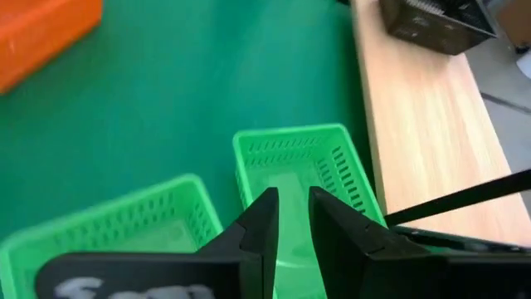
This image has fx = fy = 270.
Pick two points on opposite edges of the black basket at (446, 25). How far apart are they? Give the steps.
True span ≈ 15.2 cm
Opposite edges: (386, 27), (492, 27)
Span in pixels = 492 - 386 = 106 px
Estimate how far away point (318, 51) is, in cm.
38.5
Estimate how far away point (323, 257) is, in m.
0.087
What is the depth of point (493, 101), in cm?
211.0
